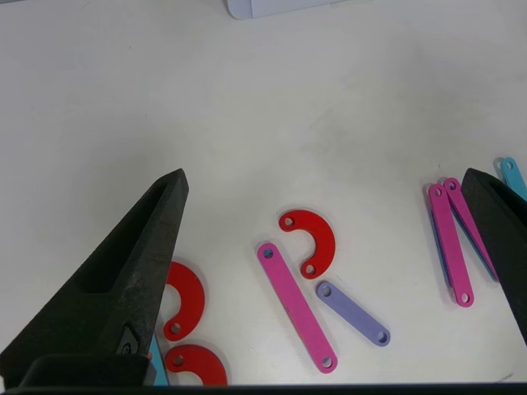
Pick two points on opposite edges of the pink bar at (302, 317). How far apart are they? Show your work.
True span ≈ 13.2 cm
Endpoints: (263, 245), (331, 371)
Span in pixels = sqrt((331 - 263)^2 + (371 - 245)^2) = 143 px
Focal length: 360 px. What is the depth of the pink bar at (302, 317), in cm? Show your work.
Depth = focal length * true span / span in pixels = 360 * 13.2 / 143 = 33.2 cm
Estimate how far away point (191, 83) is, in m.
0.365
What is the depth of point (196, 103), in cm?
36.1
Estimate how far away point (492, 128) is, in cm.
42.6
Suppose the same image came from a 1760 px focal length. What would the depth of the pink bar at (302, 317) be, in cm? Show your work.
Depth = focal length * true span / span in pixels = 1760 * 13.2 / 143 = 162.5 cm
